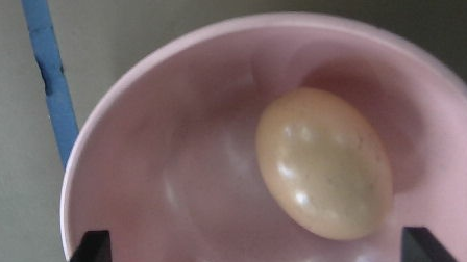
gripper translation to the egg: 1 inch to the right, 1 inch up, 0 inches back
